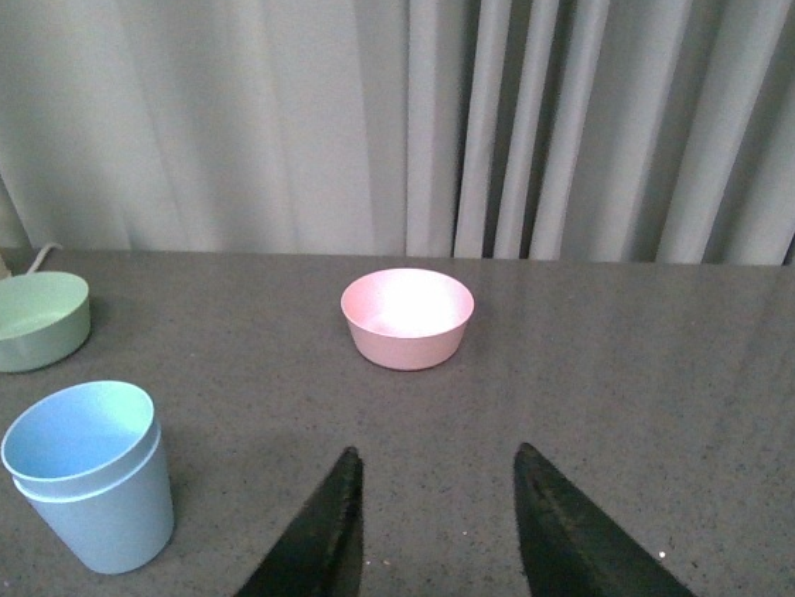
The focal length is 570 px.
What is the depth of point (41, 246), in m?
0.729
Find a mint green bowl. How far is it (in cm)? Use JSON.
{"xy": [30, 340], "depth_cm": 47.9}
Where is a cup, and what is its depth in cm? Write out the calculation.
Position in the image: (84, 453)
Endpoints: (65, 390), (117, 572)
Size in the image = sqrt((117 - 65)^2 + (572 - 390)^2) = 189 px
Actual size ≈ 11.1 cm
Depth = focal length * actual size / size in the image = 570 * 11.1 / 189 = 33.5 cm
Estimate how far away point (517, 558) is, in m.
0.340
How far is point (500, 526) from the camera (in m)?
0.359
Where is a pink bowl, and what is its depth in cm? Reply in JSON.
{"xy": [408, 313], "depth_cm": 56.0}
